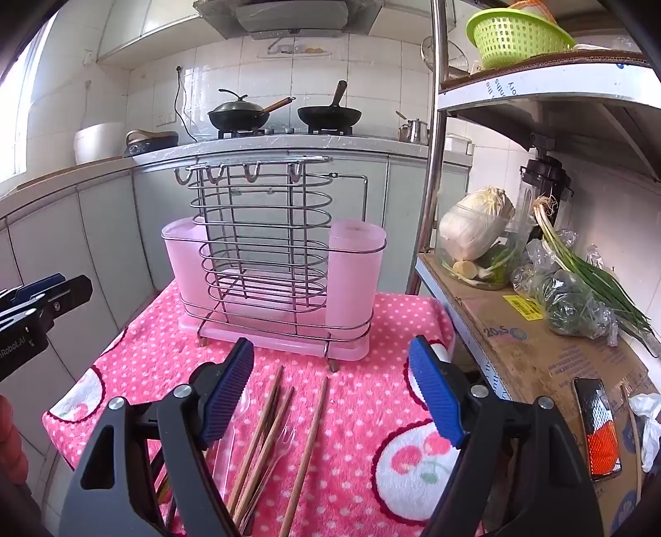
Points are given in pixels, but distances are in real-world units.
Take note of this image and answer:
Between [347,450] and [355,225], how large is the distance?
0.232m

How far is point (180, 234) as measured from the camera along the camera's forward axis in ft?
0.855

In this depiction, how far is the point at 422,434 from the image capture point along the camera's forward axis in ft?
0.696

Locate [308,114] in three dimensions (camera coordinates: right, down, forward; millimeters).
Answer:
(-108, -734, 1014)

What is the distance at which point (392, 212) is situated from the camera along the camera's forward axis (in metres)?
1.020

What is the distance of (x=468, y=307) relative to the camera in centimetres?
38.2

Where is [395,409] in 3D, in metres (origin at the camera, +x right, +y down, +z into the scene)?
(0.070, 0.151, 0.246)

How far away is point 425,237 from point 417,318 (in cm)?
26.7

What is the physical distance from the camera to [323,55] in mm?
1108

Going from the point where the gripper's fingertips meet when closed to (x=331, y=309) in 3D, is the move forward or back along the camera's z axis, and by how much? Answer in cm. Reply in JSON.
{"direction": "forward", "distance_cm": 15.1}

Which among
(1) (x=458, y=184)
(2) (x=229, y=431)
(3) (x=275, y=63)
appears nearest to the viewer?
(2) (x=229, y=431)

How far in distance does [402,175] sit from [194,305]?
908 mm

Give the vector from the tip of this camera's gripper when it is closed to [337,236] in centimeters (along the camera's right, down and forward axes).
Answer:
(0.5, -7.1, 11.2)

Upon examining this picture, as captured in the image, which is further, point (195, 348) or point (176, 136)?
point (176, 136)

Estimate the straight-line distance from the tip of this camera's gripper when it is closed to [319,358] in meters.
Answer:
0.205

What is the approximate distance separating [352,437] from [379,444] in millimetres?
29

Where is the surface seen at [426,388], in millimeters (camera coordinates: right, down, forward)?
(38, 47, 90)

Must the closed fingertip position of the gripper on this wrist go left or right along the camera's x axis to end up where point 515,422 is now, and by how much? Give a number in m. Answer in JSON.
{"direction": "right", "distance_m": 0.056}

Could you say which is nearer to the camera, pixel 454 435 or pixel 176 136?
pixel 454 435

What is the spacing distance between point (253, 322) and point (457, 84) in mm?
548

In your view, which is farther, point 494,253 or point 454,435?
point 494,253

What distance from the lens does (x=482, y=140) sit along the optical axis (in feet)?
2.651

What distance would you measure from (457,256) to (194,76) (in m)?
1.781

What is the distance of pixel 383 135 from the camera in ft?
4.437

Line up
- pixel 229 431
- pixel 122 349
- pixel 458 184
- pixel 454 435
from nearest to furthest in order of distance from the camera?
pixel 454 435 < pixel 229 431 < pixel 122 349 < pixel 458 184

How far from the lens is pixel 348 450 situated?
20.4 centimetres

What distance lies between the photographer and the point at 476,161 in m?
0.878
